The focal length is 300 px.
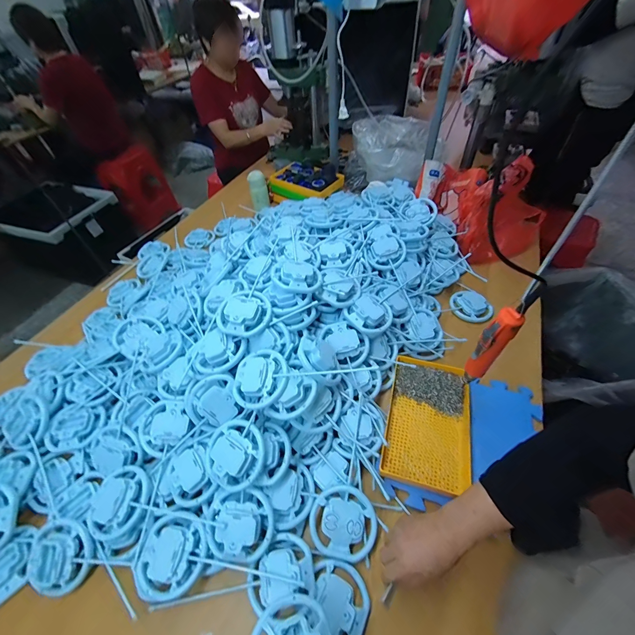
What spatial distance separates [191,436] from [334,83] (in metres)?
1.075

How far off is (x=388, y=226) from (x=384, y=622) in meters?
0.785

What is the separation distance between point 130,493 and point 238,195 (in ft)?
3.900

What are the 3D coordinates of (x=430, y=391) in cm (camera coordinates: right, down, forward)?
(23.4, 15.5, 61.9)

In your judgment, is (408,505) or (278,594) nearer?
(278,594)

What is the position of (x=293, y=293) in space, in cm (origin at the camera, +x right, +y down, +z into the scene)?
(-4.8, -4.8, 59.4)

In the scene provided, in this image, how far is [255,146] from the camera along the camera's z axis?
1776mm

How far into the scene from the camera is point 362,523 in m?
0.478

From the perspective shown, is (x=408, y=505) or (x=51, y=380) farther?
(x=51, y=380)

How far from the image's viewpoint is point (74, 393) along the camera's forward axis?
624mm

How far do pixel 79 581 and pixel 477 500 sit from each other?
0.607 metres

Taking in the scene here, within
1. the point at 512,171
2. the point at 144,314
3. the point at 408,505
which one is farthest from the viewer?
the point at 512,171

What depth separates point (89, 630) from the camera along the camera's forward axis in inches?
21.69

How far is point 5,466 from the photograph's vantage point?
1.792 feet

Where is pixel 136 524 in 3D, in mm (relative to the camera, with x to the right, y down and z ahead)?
(-302, 345, 497)

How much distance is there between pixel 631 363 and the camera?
1.394 metres

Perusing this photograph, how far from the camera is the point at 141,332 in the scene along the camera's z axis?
683 millimetres

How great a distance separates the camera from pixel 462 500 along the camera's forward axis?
409mm

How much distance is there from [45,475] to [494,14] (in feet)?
4.244

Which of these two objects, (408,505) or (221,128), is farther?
(221,128)

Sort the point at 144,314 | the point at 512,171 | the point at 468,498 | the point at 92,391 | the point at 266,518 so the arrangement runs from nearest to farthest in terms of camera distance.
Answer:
the point at 468,498
the point at 266,518
the point at 92,391
the point at 144,314
the point at 512,171

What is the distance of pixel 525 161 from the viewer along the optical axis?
2.751ft

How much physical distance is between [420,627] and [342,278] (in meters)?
0.582
